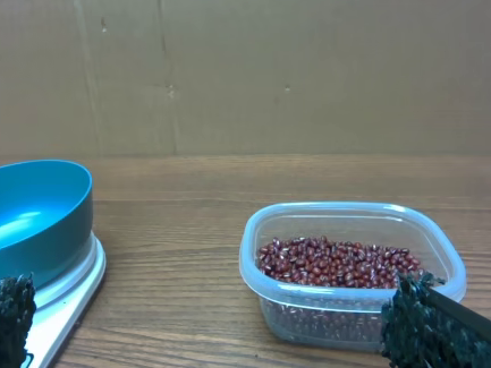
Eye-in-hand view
Compared with the jaws, is the bright blue bowl located at x=0, y=227 on the left or the right? Answer in JSON. -> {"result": "left"}
How much lateral travel brings the tool tip in line with the white scale located at x=64, y=296 in centimetres? Answer in JSON. Positive means right. -> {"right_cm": -13.7}
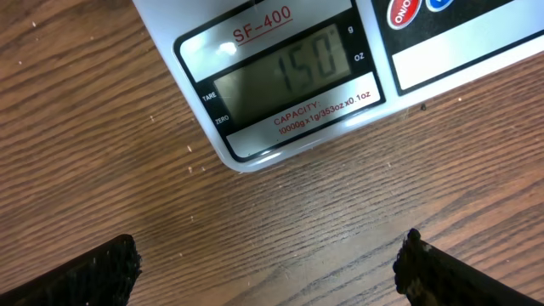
How much lateral travel brings the tool tip in line with the scale located at x=293, y=69 in centimetres? Answer in JSON. Count right as positive. -> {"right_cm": 0.9}
